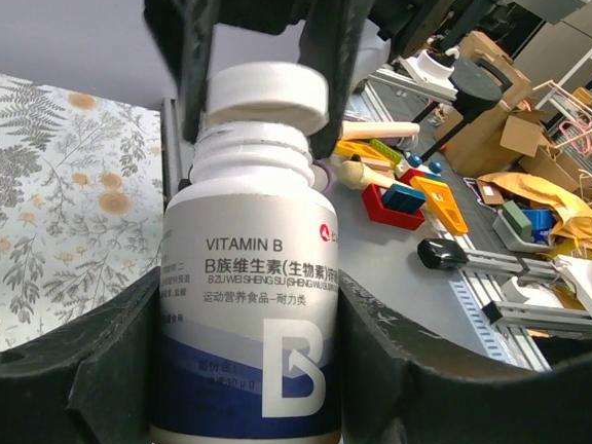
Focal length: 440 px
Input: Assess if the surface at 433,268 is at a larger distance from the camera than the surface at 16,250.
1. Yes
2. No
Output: 1
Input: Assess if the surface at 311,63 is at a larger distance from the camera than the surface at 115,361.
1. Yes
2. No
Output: 1
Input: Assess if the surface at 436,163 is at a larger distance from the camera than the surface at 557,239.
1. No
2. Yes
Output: 1
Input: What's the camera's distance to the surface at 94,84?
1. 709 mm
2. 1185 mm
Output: 1
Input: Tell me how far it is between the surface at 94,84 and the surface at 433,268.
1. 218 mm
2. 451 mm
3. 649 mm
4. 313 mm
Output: 3
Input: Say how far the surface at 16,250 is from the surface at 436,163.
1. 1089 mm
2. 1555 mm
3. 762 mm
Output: 3
